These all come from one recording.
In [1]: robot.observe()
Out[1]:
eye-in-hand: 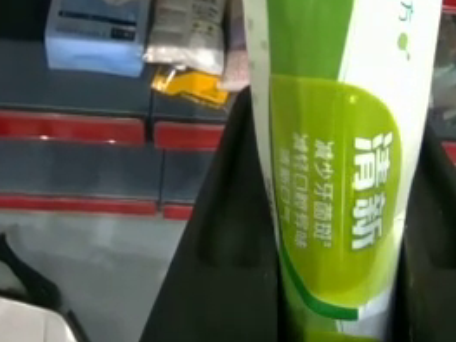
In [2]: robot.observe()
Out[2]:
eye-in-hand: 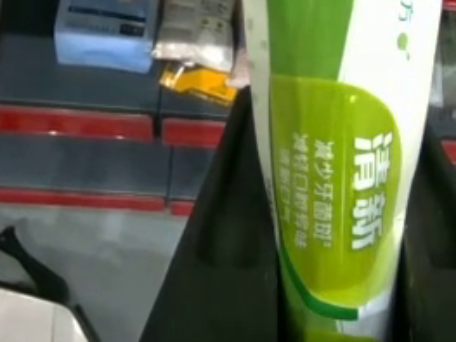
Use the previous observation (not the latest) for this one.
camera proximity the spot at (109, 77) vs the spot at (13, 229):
The spot at (109, 77)
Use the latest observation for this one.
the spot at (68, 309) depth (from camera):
995 mm
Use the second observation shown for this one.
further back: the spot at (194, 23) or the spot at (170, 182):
The spot at (170, 182)
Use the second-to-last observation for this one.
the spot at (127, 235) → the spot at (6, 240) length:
235 mm
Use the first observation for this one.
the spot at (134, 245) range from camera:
1195 mm
